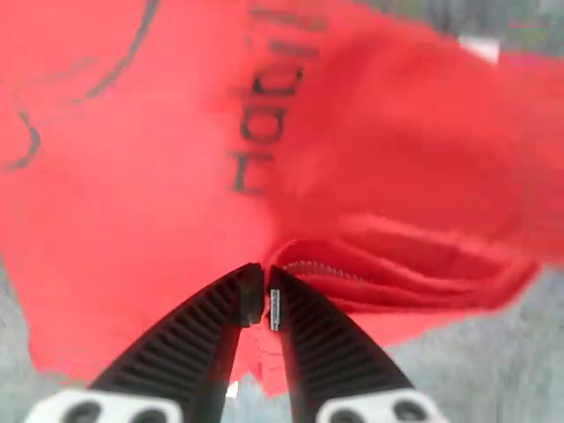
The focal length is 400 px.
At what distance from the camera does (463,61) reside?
116mm

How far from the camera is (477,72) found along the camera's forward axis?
117 millimetres

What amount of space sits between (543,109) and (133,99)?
0.415ft

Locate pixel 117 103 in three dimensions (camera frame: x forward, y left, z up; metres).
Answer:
(0.124, 0.055, 0.034)

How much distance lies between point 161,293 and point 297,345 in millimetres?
73

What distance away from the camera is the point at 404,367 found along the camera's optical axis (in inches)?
8.07

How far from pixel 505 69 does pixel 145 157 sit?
11.4cm

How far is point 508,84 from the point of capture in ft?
0.390

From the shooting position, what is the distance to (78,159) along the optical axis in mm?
129

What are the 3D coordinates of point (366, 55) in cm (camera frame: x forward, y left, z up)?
(11.5, -2.1, 4.5)

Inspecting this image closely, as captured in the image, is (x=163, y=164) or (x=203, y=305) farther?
(x=163, y=164)

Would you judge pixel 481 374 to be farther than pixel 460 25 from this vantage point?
Yes

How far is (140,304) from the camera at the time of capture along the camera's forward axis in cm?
14.9

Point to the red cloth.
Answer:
[396, 256]

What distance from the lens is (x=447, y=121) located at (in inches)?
4.83

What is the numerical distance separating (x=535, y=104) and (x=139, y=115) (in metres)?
0.122

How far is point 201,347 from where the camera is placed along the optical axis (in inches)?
3.66

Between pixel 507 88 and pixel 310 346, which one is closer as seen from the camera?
pixel 310 346
